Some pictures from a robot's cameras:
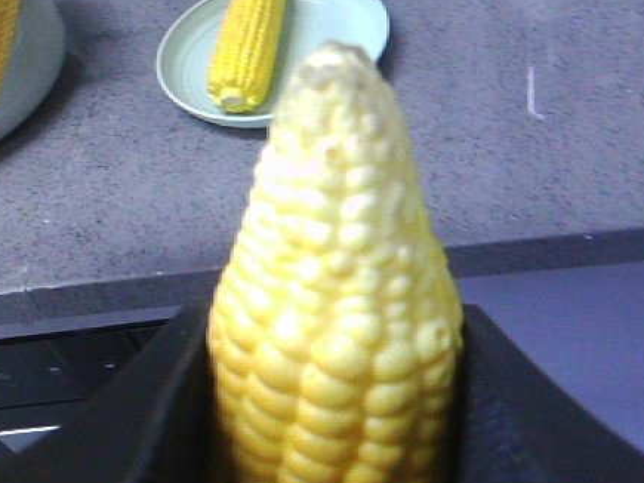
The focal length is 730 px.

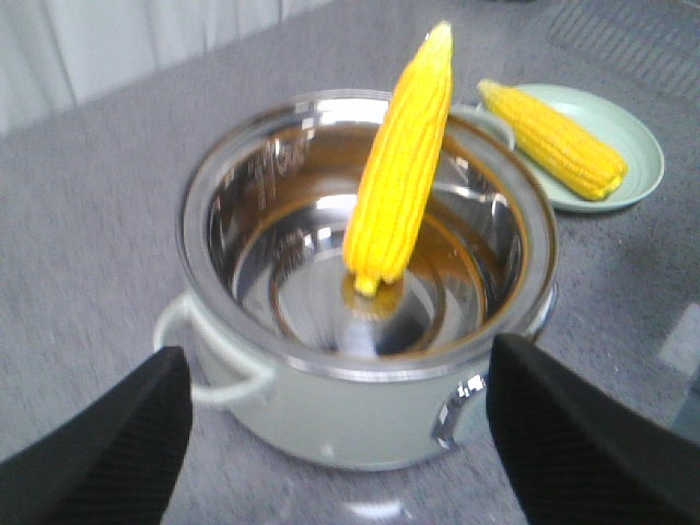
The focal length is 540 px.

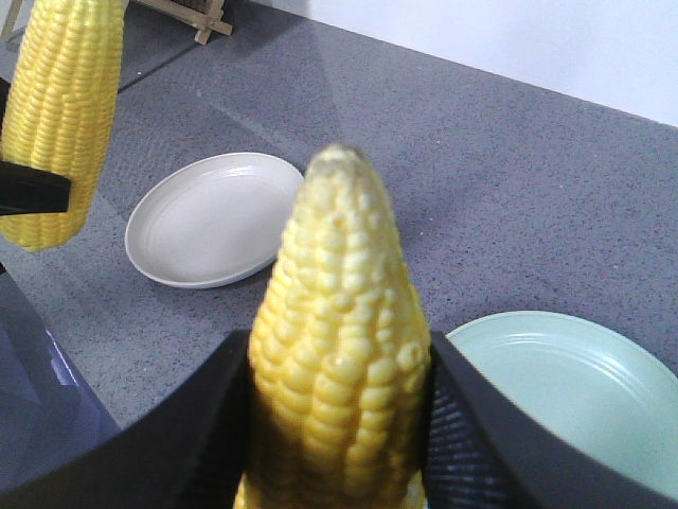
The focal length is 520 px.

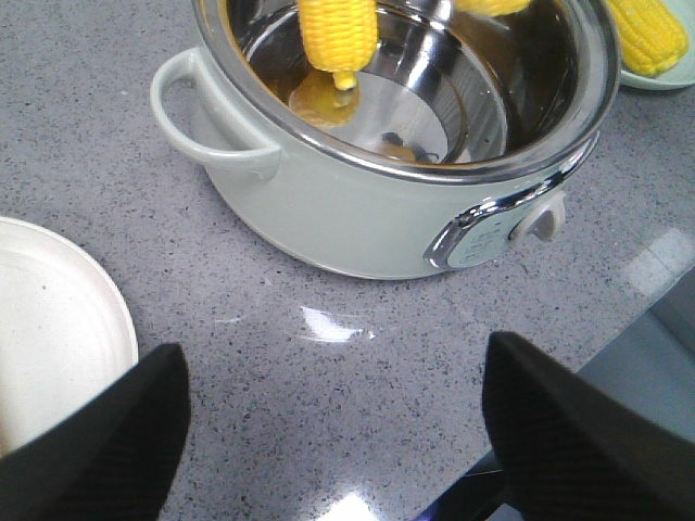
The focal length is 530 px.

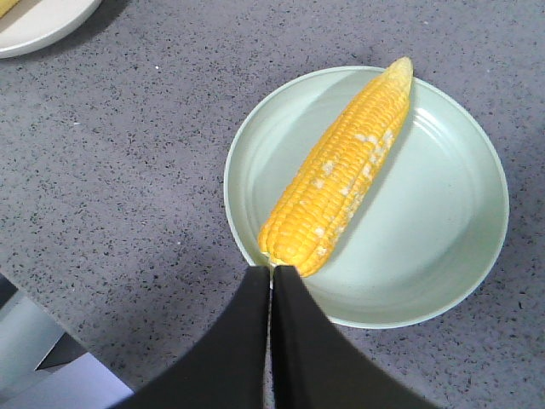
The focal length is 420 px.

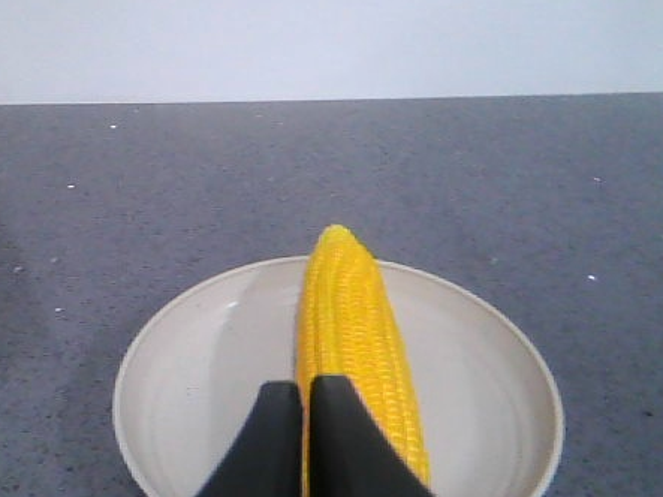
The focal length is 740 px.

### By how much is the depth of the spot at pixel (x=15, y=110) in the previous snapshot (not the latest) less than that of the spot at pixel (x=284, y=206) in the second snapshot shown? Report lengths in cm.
10.2 centimeters

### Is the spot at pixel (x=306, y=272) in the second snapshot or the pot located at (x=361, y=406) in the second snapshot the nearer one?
The pot located at (x=361, y=406) in the second snapshot

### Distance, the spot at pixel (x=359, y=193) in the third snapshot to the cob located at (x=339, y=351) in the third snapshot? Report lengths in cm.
2.7 centimeters

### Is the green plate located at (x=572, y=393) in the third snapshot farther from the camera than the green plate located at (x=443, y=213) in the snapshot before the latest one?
Yes

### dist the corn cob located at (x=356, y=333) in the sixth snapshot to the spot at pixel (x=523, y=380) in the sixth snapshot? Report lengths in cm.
8.3 centimeters

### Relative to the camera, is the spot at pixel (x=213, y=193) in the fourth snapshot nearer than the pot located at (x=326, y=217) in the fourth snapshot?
No

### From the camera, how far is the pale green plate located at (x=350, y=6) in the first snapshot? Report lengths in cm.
63.9 centimeters

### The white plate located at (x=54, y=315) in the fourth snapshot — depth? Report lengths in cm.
30.2 centimeters

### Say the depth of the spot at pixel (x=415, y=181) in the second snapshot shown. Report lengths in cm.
36.7 centimeters

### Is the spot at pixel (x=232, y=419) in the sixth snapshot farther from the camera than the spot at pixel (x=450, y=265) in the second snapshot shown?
No

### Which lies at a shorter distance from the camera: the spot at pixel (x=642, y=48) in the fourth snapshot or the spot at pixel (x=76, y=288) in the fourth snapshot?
The spot at pixel (x=76, y=288) in the fourth snapshot

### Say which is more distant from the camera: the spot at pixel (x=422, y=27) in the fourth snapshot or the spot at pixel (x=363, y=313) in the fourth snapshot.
The spot at pixel (x=422, y=27) in the fourth snapshot

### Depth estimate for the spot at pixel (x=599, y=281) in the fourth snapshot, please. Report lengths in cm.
36.8 centimeters

